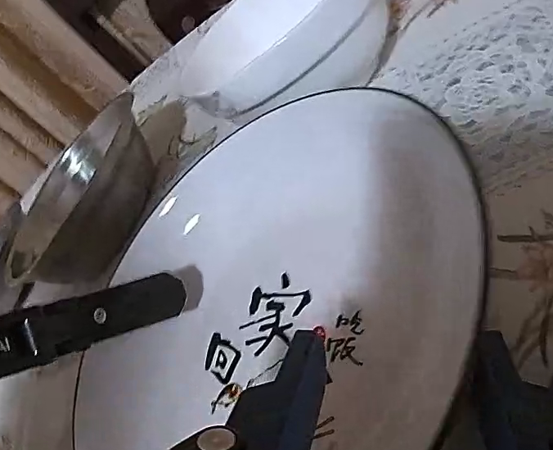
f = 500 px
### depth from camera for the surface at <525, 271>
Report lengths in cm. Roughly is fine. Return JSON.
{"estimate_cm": 13}

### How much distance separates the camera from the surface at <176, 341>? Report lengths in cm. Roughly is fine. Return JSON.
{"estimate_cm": 21}

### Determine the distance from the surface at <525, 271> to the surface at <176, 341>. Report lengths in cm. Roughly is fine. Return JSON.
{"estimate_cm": 14}

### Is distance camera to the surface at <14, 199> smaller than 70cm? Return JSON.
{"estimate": false}

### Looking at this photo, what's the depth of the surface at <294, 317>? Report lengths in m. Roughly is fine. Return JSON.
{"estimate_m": 0.17}

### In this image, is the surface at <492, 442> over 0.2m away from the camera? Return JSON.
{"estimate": false}

